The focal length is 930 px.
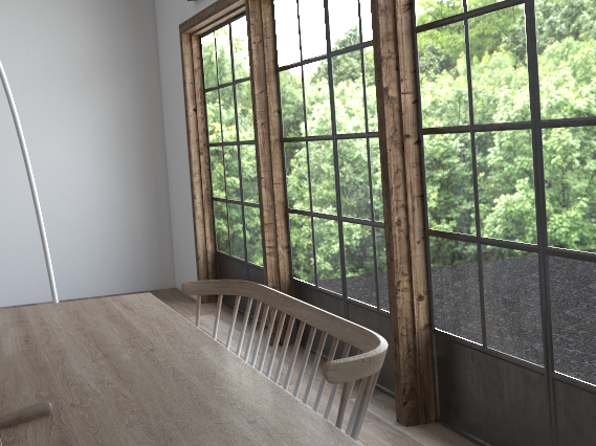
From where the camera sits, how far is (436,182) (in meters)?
3.98

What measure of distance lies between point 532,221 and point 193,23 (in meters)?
4.15

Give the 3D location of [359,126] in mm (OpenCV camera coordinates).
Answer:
(299, -480, 4638)

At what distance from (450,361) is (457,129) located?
98 cm

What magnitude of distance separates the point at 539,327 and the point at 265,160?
104 inches

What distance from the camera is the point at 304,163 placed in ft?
17.7

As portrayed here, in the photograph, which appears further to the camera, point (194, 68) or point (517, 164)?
point (194, 68)

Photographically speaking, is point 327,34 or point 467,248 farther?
point 327,34

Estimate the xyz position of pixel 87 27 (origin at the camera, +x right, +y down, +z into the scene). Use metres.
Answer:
(-1.85, -1.72, 7.92)

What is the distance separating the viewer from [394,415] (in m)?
4.32

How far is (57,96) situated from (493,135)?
5.22m

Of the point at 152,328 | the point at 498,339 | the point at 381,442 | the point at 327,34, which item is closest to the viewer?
the point at 152,328

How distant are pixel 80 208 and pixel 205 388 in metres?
6.19

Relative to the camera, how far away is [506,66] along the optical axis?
342 cm

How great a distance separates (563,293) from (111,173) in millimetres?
5489

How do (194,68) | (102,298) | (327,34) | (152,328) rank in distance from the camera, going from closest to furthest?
1. (152,328)
2. (102,298)
3. (327,34)
4. (194,68)

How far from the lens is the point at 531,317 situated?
11.3ft

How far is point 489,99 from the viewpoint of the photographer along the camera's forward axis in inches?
139

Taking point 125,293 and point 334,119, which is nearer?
point 334,119

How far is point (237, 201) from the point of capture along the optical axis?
6.75 meters

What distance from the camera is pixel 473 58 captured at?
11.8 ft

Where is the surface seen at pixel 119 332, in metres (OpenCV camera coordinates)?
(-0.53, 0.33, 2.74)

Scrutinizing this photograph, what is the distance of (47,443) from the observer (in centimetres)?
173
